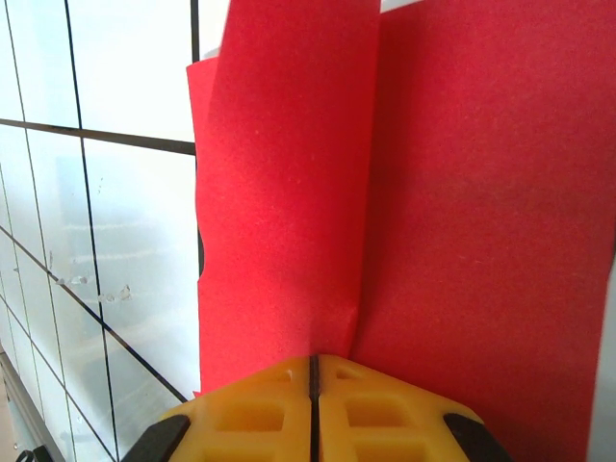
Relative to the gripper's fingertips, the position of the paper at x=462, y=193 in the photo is higher.
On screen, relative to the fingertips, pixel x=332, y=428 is lower.
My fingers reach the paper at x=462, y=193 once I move 0.9in to the right, 2.0in up and 0.3in back.
